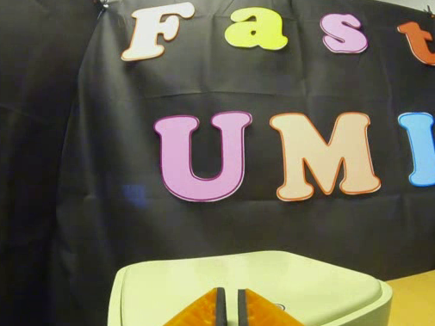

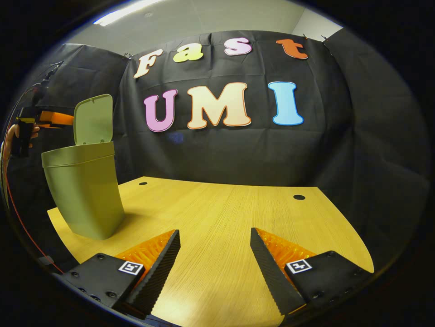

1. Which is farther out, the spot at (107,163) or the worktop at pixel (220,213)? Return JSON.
{"answer": "worktop at pixel (220,213)"}
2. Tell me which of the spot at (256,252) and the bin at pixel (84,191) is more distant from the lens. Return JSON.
{"answer": "bin at pixel (84,191)"}
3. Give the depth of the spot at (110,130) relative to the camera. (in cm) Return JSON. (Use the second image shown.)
{"answer_cm": 34.0}
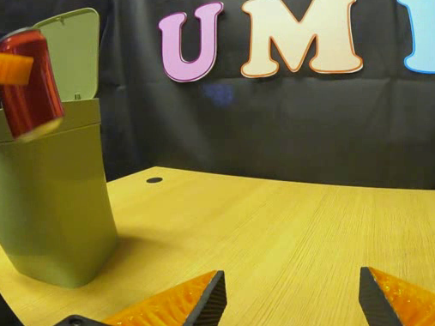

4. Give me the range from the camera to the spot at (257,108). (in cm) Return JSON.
{"answer_cm": 77.6}
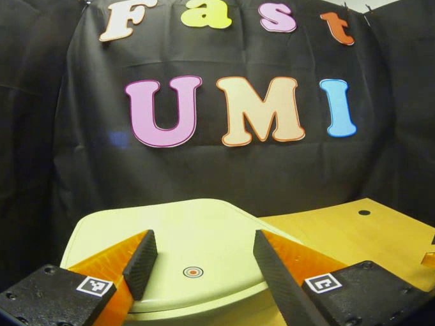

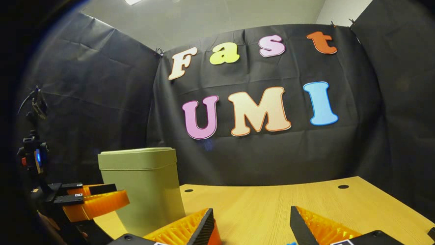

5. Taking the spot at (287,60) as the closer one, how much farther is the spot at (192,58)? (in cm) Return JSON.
{"answer_cm": 34.6}
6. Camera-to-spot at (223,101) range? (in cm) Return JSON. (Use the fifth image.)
{"answer_cm": 98.5}
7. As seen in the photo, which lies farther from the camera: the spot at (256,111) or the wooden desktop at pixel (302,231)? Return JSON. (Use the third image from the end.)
{"answer": "spot at (256,111)"}
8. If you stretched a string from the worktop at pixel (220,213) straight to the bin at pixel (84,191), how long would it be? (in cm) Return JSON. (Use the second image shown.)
{"answer_cm": 37.8}
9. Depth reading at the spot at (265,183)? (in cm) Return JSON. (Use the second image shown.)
{"answer_cm": 70.8}
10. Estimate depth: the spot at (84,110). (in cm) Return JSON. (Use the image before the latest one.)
{"answer_cm": 68.0}
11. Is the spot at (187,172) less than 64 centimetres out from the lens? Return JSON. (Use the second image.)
{"answer": false}
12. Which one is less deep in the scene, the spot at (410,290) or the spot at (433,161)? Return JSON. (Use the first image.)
{"answer": "spot at (410,290)"}
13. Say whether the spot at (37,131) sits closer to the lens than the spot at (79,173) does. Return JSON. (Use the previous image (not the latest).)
{"answer": true}
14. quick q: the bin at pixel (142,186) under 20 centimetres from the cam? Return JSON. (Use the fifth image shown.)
{"answer": false}
